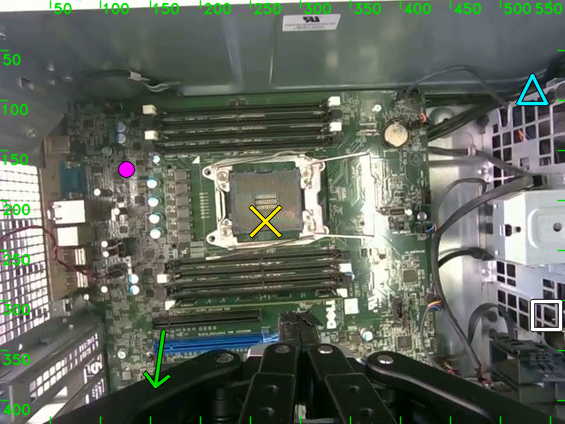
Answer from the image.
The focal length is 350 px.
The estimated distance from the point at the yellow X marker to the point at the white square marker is 9.0 inches.
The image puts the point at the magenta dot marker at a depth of 11.3 inches.
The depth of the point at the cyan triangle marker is 10.8 inches.
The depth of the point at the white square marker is 10.3 inches.
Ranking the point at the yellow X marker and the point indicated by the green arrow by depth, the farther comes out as the point at the yellow X marker.
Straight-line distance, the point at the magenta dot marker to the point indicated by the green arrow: 9.3 inches.
